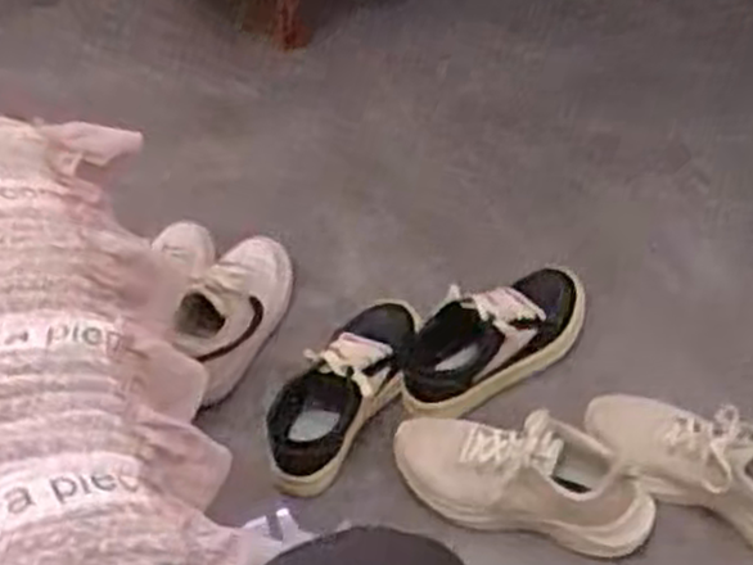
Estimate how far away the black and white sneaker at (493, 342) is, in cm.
108.3
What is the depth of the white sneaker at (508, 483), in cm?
94.2
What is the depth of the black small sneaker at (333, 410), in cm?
104.6
